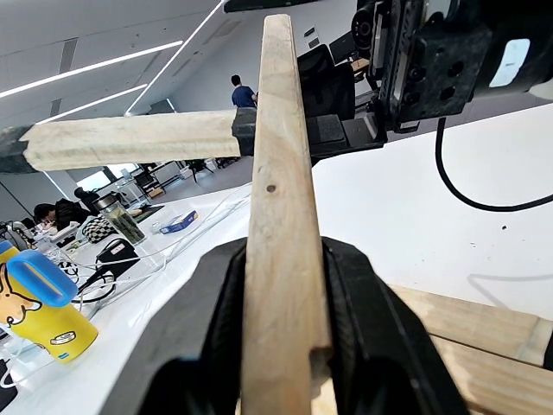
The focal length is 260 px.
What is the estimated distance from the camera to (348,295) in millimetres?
63

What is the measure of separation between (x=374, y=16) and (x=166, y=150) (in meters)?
0.12

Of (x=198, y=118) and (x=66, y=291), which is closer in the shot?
(x=198, y=118)

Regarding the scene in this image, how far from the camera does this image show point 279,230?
81mm

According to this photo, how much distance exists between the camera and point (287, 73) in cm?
13.8

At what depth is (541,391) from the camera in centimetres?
14.6

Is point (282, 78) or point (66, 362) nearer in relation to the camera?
point (282, 78)

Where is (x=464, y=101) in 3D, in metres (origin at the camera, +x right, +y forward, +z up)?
(0.080, 0.114, 0.054)

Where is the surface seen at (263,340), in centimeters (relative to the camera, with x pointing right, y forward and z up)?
(-0.4, 6.6, -2.9)

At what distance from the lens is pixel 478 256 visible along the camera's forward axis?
24.8cm

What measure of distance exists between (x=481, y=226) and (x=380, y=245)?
0.337 feet

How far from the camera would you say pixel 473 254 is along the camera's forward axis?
0.827 ft

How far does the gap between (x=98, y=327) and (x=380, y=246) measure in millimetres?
524

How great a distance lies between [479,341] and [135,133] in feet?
0.83

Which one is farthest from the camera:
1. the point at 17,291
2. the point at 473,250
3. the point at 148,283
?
the point at 148,283

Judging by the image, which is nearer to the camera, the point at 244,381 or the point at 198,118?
the point at 244,381

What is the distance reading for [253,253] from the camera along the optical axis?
0.08m

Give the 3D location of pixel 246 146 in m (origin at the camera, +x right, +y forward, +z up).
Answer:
(-0.017, 0.129, 0.039)

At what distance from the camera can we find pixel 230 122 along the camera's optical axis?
13.0 cm

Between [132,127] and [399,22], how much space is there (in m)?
0.14

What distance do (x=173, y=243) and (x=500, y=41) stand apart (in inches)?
29.19

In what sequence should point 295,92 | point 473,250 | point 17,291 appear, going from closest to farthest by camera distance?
1. point 295,92
2. point 473,250
3. point 17,291

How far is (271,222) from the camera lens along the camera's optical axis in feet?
0.27
